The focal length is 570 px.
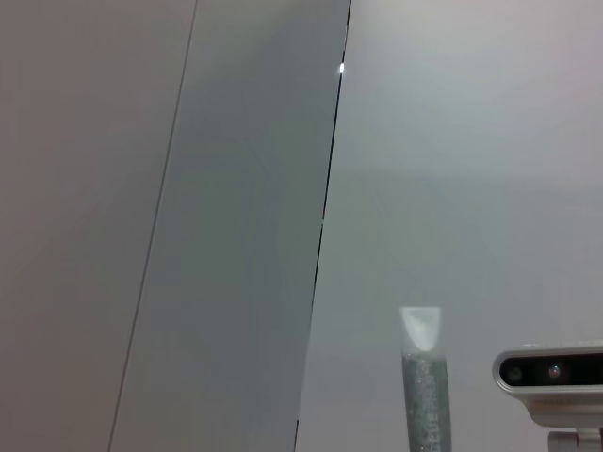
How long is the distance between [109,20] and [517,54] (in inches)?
24.87

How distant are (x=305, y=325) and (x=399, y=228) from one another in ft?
0.641

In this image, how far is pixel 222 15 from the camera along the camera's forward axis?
570 mm

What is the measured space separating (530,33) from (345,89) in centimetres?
27.9

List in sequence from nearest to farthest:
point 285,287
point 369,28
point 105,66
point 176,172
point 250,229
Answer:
1. point 105,66
2. point 176,172
3. point 250,229
4. point 285,287
5. point 369,28

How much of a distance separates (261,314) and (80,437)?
0.297 meters

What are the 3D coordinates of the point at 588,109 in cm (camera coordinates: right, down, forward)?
(40.2, -16.2, 79.4)

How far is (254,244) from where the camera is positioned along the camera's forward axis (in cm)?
65.9

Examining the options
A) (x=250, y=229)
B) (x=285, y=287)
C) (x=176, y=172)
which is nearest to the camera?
(x=176, y=172)

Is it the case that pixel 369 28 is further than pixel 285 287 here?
Yes

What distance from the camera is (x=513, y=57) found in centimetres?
84.3

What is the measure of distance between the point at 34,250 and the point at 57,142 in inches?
2.83

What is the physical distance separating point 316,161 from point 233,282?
0.933ft

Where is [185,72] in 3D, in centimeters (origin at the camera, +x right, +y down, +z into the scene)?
(-9.7, -13.9, 51.4)

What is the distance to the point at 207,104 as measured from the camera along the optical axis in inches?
21.72

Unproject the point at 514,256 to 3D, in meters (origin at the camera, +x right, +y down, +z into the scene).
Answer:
(0.296, 0.039, 0.778)

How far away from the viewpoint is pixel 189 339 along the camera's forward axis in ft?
1.769

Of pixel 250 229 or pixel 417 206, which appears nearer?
pixel 250 229

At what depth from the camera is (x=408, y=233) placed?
82.7cm

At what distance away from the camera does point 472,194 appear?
0.813 m

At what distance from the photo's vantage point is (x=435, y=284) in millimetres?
799

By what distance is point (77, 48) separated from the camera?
1.287 feet

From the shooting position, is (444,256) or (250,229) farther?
(444,256)
